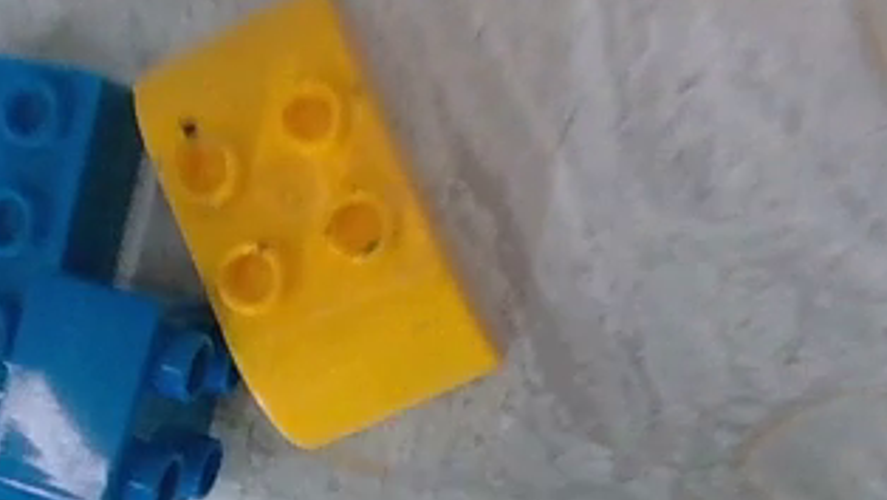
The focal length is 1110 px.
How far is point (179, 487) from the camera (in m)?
0.149
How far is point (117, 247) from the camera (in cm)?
17.5
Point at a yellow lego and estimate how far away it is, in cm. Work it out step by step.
Position in the image: (351, 323)
Edge pixels: (217, 38), (393, 414)
Size in pixels = √((393 - 217)² + (414 - 38)²) = 415 px
Physical size ≈ 5.9 cm
Depth = focal length × physical size / size in pixels = 1110 × 5.9 / 415 = 15.8 cm
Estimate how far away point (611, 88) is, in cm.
15.8
